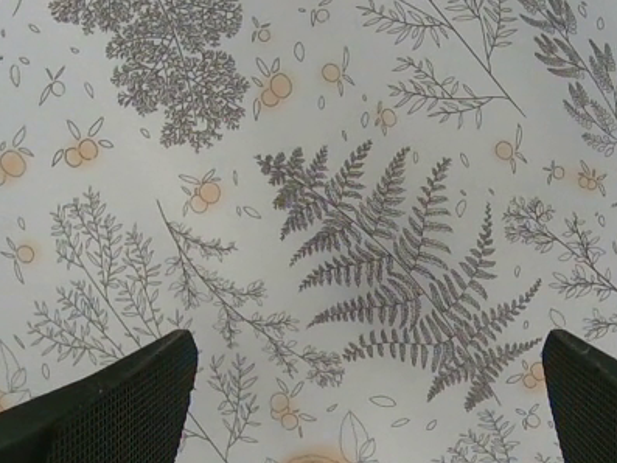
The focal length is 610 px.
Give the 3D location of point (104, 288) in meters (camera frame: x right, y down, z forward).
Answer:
(-0.096, 0.027, 0.301)

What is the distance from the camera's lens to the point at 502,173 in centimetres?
28.0

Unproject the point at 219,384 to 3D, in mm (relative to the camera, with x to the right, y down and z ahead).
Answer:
(-42, 74, 296)

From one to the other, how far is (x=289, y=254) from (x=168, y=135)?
79 millimetres

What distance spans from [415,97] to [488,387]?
0.142m

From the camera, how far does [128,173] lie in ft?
0.982

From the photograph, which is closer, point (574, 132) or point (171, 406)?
point (171, 406)

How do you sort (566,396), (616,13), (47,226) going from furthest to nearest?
1. (47,226)
2. (616,13)
3. (566,396)

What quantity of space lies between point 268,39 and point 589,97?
152 millimetres

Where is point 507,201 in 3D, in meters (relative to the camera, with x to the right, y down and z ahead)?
(0.093, -0.014, 0.280)

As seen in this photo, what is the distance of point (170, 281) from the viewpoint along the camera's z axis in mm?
298

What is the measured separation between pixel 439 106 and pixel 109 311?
184 millimetres

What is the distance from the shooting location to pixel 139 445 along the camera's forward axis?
11.5cm

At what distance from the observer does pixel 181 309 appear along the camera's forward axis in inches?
11.71

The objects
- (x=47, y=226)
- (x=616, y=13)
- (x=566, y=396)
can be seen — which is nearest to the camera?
(x=566, y=396)

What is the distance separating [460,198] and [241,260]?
0.107 m

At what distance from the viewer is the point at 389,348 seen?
287 millimetres

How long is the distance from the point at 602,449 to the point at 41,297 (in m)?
0.270

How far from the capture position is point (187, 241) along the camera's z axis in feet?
0.974

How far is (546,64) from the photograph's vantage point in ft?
0.910

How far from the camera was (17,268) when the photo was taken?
0.306 metres

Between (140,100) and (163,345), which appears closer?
(163,345)

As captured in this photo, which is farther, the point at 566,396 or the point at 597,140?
the point at 597,140
